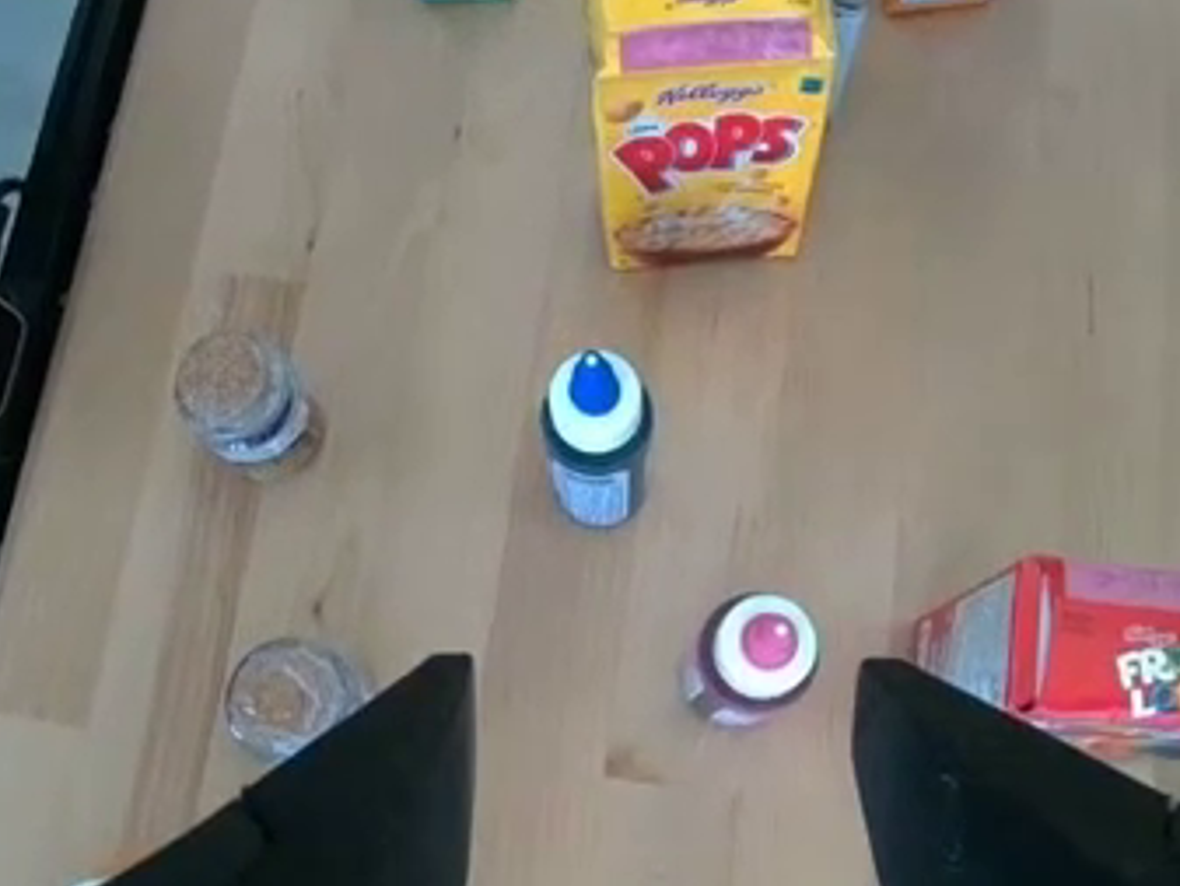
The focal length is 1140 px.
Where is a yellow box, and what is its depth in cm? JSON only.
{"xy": [709, 19], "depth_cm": 32.2}
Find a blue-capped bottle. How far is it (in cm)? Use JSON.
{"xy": [593, 404], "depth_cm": 32.3}
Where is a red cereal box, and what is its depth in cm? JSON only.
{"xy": [1146, 660], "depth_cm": 27.5}
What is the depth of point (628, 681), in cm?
40.3
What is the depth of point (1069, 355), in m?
0.425
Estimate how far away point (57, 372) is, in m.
0.444
